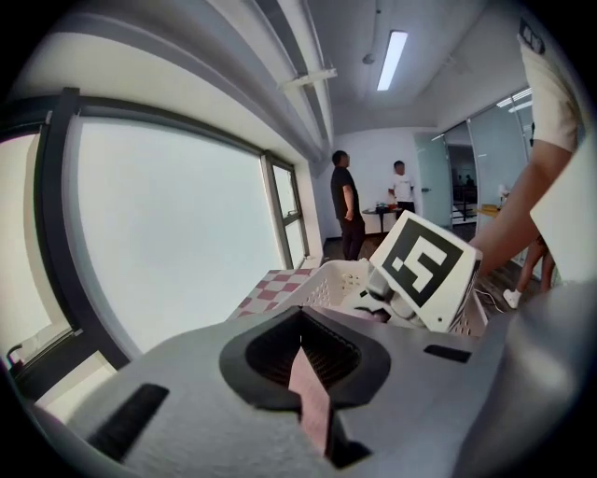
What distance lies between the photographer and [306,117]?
119.3 centimetres

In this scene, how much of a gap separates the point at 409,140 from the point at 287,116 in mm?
2892

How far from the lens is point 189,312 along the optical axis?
2.125ft

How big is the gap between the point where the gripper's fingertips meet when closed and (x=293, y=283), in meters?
0.56

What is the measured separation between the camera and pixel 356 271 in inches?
10.50

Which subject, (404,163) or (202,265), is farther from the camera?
(404,163)

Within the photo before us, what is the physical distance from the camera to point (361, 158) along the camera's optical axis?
268.6 cm

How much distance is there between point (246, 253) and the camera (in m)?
1.22

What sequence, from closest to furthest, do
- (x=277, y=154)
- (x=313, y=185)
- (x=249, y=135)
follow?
(x=249, y=135)
(x=277, y=154)
(x=313, y=185)

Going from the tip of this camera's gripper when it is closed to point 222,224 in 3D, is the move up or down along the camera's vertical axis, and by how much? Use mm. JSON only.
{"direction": "up", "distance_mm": 161}

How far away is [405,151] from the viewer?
2355 millimetres

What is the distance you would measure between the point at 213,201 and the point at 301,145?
1770 millimetres

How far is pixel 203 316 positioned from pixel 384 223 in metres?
3.44

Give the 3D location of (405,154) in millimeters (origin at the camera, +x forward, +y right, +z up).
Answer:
(2374, 2333, 1848)

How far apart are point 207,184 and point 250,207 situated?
49.0 centimetres

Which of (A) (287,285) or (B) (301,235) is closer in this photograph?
(A) (287,285)

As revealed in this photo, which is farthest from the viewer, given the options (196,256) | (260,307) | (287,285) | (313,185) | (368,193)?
(368,193)

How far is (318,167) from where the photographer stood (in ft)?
9.92

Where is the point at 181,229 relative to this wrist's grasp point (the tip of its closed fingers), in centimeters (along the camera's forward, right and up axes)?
(57.2, -69.1, 10.9)

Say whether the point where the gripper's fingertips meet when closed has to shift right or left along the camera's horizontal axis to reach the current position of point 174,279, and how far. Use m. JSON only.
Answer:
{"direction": "left", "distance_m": 0.682}

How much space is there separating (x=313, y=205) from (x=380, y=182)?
169.0cm

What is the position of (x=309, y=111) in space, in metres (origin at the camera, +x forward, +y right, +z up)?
(1.110, 0.104, 1.259)

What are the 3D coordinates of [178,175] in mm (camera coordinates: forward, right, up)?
(658, -727, 381)

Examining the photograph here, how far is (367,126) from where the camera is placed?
7.969 ft

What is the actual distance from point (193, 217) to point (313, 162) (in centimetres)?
290.1

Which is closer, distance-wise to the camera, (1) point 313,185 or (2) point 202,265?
(2) point 202,265

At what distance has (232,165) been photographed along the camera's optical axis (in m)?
1.11
